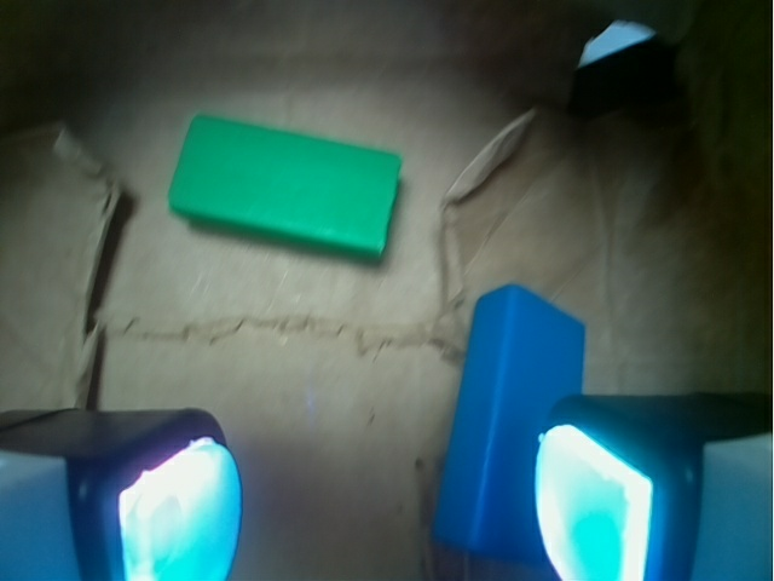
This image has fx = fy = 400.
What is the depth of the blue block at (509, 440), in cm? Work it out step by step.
True span: about 6.3 cm
Edge pixels: (487, 557), (538, 297)
Span in pixels = sqrt((538 - 487)^2 + (557 - 297)^2) = 265 px
Distance = focal length * true span / span in pixels = 400 * 6.3 / 265 = 9.5 cm
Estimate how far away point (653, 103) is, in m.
0.123
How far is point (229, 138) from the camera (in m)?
0.112
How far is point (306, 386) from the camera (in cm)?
11.7
